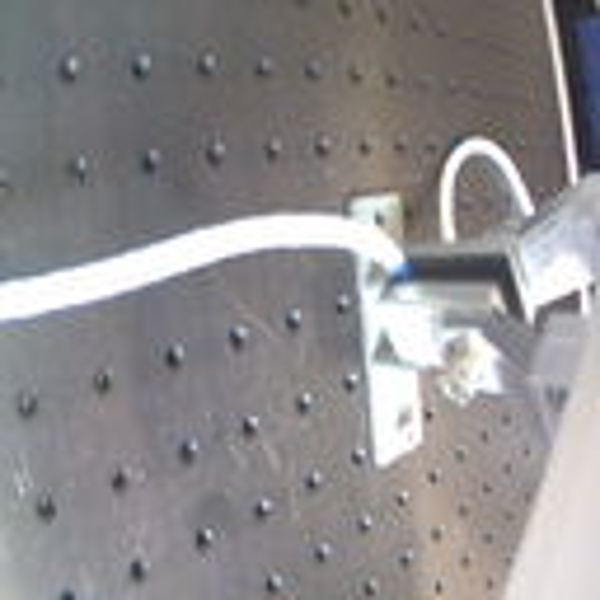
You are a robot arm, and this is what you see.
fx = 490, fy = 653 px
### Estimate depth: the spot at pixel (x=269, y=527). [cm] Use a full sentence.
The camera is separated from the spot at pixel (x=269, y=527) by 17.7 cm.

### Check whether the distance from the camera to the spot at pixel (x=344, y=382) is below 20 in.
Yes

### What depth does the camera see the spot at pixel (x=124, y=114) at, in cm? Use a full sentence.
In this image, the depth of the spot at pixel (x=124, y=114) is roughly 14.8 cm.

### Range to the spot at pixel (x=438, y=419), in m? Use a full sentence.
The range from the camera to the spot at pixel (x=438, y=419) is 0.237 m.

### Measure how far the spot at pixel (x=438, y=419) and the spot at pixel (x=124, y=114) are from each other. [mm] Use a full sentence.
The distance from the spot at pixel (x=438, y=419) to the spot at pixel (x=124, y=114) is 179 mm.

